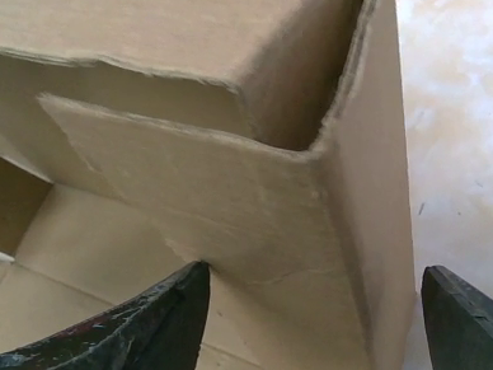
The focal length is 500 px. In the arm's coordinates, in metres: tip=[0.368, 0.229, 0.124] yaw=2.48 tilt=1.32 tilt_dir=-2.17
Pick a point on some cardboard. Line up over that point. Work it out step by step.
Cardboard: pixel (191, 73)
Spot straight below the gripper: (310, 281)
Offset right in the picture ≈ 0.004 m
Offset up in the picture ≈ 0.007 m
Picture right, in the arm's axes = (cos(yaw), sin(yaw)) = (cos(2.48), sin(2.48)) = (-0.789, 0.614)
Picture up, in the arm's axes = (-sin(yaw), cos(yaw)) = (-0.614, -0.789)
Move = offset right × picture right + offset up × picture up = 0.004 × (-0.789, 0.614) + 0.007 × (-0.614, -0.789) = (-0.007, -0.003) m
Target = tip + move = (0.368, 0.229) + (-0.007, -0.003) = (0.361, 0.226) m
Length of the move = √((-0.007)² + (-0.003)²) = 0.008 m
Already lined up (within 0.02 m)? 0.008 < 0.02, so yes
